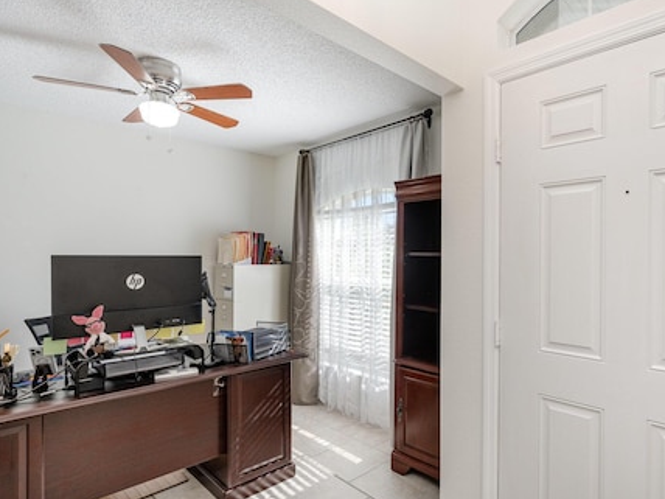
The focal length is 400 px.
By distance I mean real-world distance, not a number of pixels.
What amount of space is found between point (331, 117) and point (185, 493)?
2.79m

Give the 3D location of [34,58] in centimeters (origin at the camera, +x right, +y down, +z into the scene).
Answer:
(-169, -112, 264)

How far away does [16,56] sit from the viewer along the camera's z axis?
2633 mm

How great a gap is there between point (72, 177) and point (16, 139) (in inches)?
16.8

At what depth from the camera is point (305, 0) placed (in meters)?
1.22

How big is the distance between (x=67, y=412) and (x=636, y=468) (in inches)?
91.9

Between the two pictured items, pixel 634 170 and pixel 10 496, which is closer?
pixel 634 170

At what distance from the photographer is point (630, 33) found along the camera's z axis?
115 cm

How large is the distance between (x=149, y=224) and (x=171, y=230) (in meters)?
0.19

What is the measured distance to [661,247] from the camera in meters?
1.09

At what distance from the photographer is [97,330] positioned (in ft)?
6.80

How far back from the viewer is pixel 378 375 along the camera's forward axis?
330 centimetres

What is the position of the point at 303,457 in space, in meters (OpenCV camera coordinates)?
(-0.17, 1.44, 2.83)

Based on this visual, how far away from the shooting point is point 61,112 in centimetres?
362

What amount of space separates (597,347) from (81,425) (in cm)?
227

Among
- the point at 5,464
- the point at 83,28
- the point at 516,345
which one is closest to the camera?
the point at 516,345

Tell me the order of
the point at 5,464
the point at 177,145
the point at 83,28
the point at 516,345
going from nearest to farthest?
the point at 516,345 < the point at 5,464 < the point at 83,28 < the point at 177,145

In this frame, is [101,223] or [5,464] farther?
[101,223]

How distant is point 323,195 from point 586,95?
2.81m

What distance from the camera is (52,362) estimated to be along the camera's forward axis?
226 cm

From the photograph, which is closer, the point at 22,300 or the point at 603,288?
the point at 603,288

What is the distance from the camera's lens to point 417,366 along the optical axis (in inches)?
95.3

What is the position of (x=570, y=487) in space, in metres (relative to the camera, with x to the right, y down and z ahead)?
(0.86, 0.85, 1.30)
